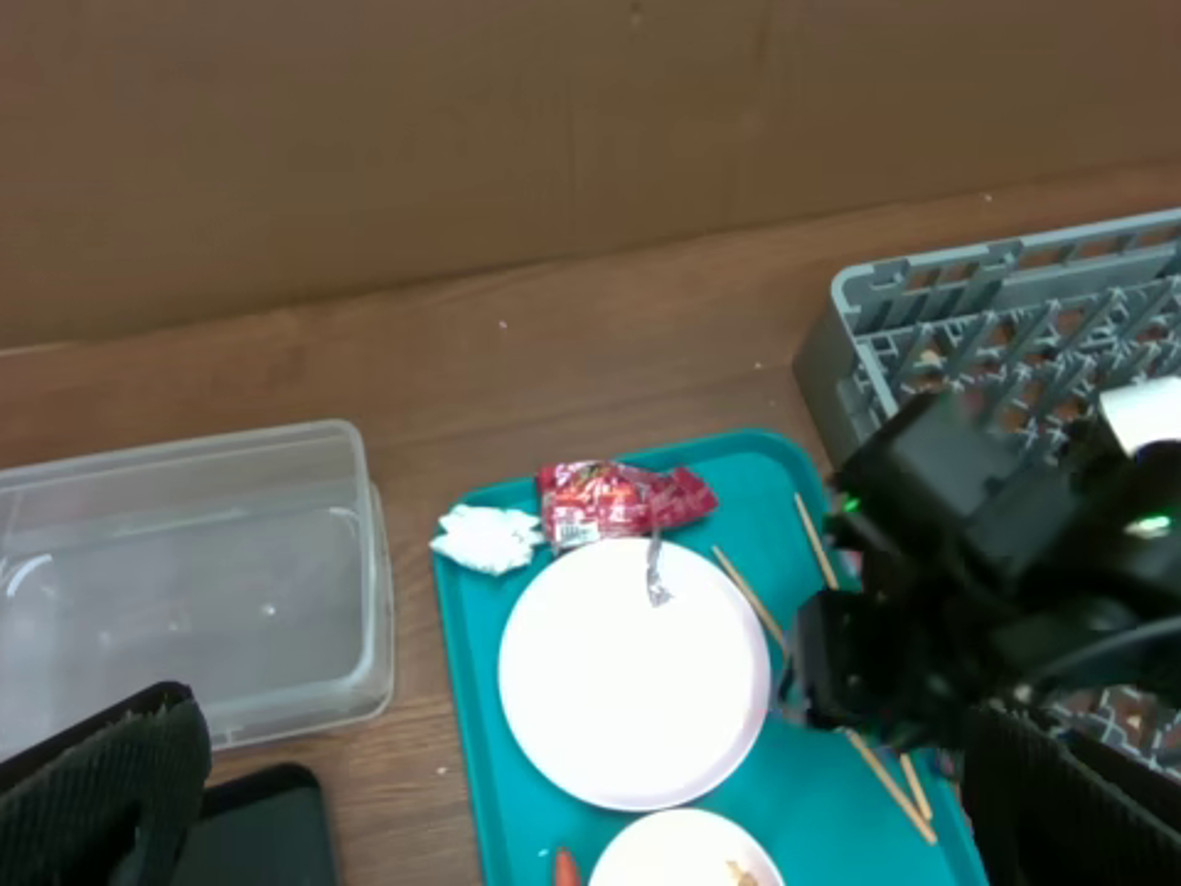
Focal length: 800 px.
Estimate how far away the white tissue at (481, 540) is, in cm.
58.7
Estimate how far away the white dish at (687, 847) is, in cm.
48.1
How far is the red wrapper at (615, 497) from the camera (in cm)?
60.1
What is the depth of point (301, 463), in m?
0.581
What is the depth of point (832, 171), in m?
0.737
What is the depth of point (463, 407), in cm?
67.6
